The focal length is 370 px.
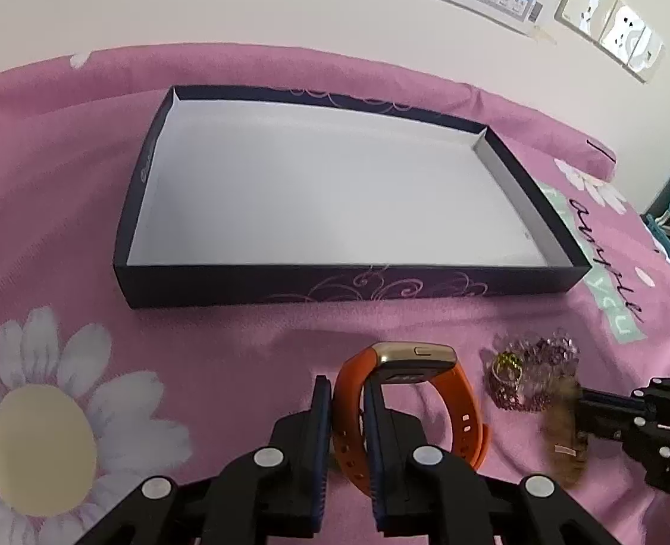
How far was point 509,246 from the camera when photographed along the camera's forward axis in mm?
257

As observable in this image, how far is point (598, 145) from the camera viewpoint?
0.468m

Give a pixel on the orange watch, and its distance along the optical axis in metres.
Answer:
(350, 405), 0.111 metres

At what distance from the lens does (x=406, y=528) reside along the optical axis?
0.063 meters

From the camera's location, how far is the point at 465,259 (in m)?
0.233

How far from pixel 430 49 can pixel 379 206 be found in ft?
0.786

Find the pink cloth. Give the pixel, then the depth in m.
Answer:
(44,243), 0.162 m

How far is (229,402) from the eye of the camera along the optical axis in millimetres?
142

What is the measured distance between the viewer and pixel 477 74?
0.373 metres

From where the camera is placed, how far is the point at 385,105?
0.972 feet

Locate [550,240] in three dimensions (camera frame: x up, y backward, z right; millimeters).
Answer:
(28, -259, 174)

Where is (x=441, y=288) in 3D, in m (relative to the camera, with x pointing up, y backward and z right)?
(-0.008, -0.195, 0.058)

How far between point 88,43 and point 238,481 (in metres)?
0.397

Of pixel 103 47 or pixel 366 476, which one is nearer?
pixel 366 476

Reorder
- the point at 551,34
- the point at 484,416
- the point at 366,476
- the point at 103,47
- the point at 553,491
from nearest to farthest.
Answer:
the point at 553,491 → the point at 366,476 → the point at 484,416 → the point at 103,47 → the point at 551,34

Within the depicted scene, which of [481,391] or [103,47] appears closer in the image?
[481,391]

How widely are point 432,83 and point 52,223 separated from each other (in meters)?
0.383

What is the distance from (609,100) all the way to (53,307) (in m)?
0.699

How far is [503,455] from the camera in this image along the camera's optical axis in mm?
151
